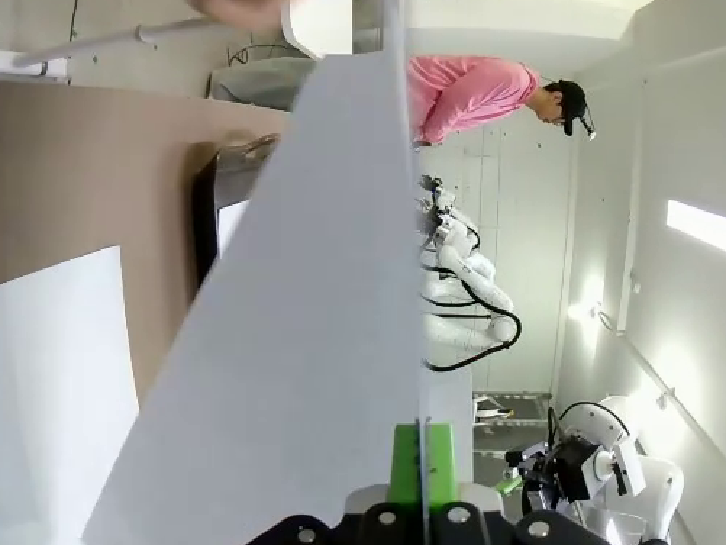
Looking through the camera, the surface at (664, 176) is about 2.85 meters away.
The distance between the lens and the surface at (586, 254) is 4.52 meters.
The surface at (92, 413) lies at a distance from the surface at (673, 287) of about 3.24 meters.
